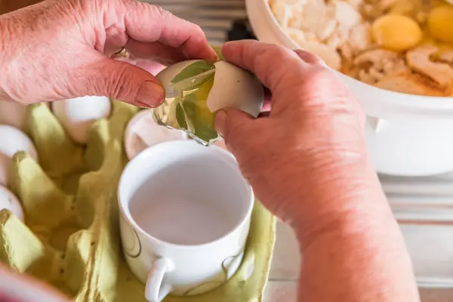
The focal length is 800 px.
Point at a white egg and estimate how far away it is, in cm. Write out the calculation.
Pixel: (225, 87)
Endpoints: (163, 69), (263, 98)
Size in the image = √((263 - 163)² + (98 - 69)²) = 104 px
Real size ≈ 5.6 cm
Distance from the camera = focal length × real size / size in the image = 800 × 5.6 / 104 = 43.1 cm
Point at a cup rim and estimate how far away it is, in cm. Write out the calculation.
Pixel: (180, 149)
Endpoints: (120, 179), (251, 211)
Size in the image = √((251 - 120)² + (211 - 179)²) = 135 px
Real size ≈ 8.5 cm
Distance from the camera = focal length × real size / size in the image = 800 × 8.5 / 135 = 50.4 cm
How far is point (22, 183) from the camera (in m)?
0.513
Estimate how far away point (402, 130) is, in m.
0.517
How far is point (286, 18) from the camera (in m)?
0.569
